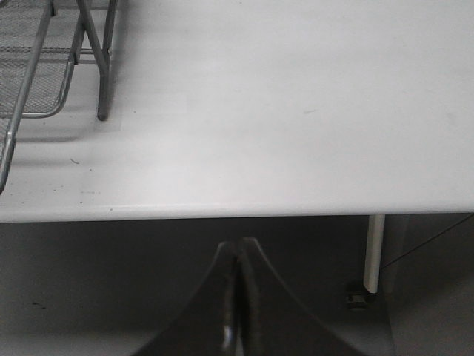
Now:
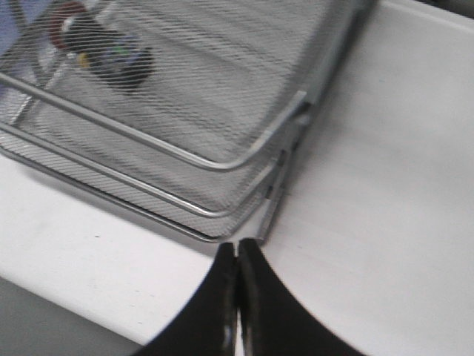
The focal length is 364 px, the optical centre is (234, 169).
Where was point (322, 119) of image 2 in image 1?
[124, 26]
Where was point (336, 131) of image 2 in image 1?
[137, 31]
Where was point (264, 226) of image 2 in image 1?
[100, 106]
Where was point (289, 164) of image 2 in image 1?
[98, 52]
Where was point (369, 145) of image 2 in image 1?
[165, 32]
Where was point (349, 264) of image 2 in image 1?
[174, 108]
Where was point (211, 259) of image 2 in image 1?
[68, 144]
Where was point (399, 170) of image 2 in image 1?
[191, 40]
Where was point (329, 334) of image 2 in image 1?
on the gripper
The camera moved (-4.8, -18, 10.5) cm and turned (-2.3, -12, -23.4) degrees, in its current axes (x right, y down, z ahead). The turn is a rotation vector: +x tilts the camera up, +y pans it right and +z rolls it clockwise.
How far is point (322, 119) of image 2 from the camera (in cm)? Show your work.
In image 1: (124, 26)
Lens distortion: small
Corrected for the turn = (124, 26) rotated by (2.3, 12, 23.4) degrees = (267, -4)
Shift in y = -4 − 119 = -123 px
Pixels from centre = -4 − 169 = -173 px
Depth = (focal length × move down − pixels from centre × move ahead) ÷ shift = (364 × (-18) − (-173) × 10.5) ÷ (-123) = (-6552 − (-1816.5)) ÷ (-123) = -4735.5 ÷ (-123) = 38.5 cm
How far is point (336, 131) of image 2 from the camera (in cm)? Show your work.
In image 1: (137, 31)
Lens distortion: small
Corrected for the turn = (137, 31) rotated by (2.3, 12, 23.4) degrees = (277, 5)
Shift in y = 5 − 131 = -126 px
Pixels from centre = 5 − 169 = -164 px
Depth = (focal length × move down − pixels from centre × move ahead) ÷ shift = (364 × (-18) − (-164) × 10.5) ÷ (-126) = (-6552 − (-1722)) ÷ (-126) = -4830 ÷ (-126) = 38.3 cm
